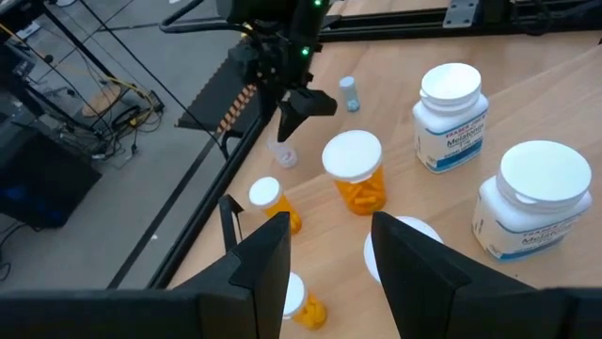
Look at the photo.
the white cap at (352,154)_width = 2 inches
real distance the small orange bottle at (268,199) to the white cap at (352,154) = 3 inches
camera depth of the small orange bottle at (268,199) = 9 inches
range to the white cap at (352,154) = 9 inches
